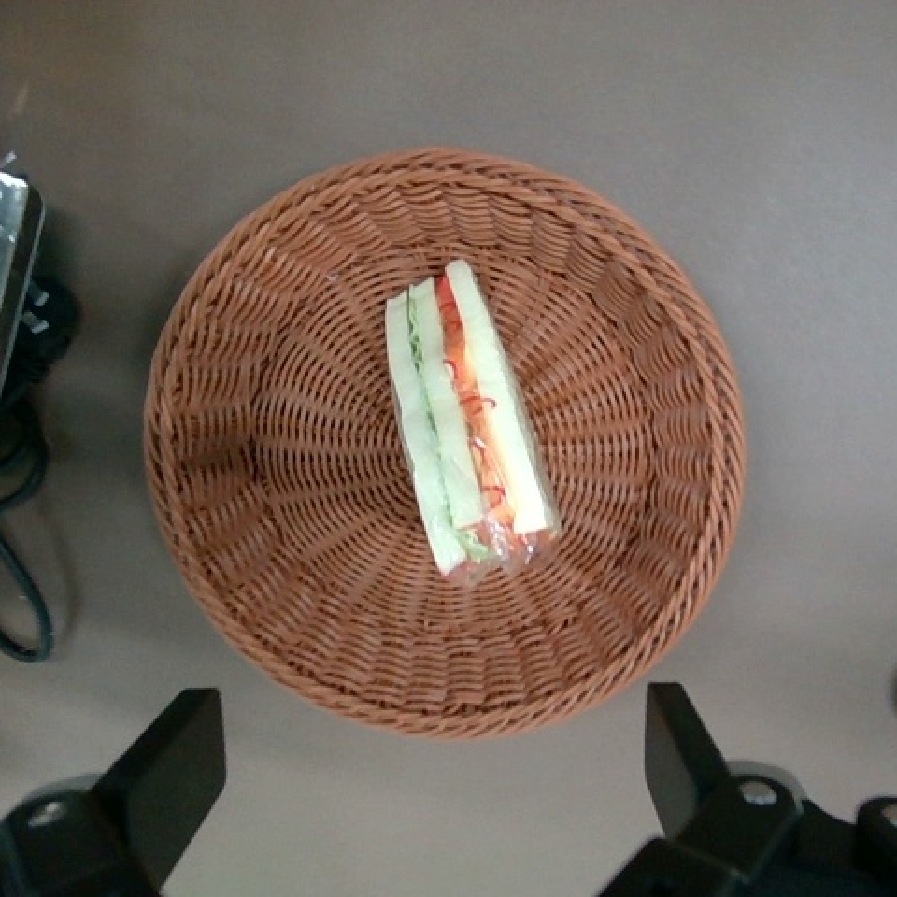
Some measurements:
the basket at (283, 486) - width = 0.290 metres
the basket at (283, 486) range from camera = 0.404 metres
